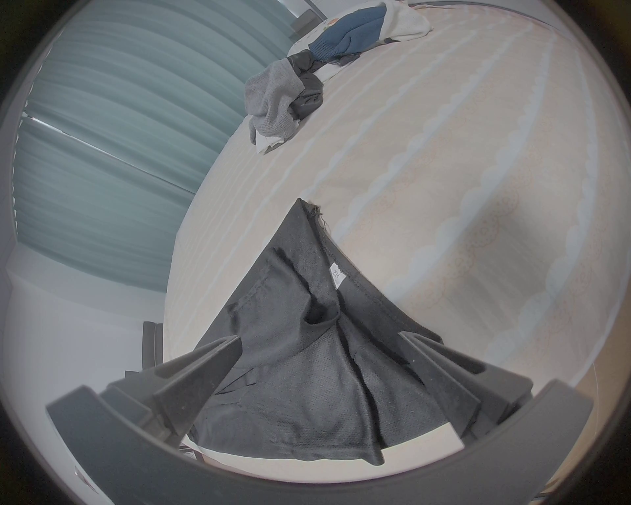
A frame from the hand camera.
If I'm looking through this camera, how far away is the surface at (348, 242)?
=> 6.0 in
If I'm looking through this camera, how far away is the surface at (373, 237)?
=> 5.4 in
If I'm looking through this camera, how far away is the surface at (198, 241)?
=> 20.4 in
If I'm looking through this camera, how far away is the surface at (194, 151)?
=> 42.1 in
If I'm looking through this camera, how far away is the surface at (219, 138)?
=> 43.2 in
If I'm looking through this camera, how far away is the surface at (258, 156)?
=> 14.7 in
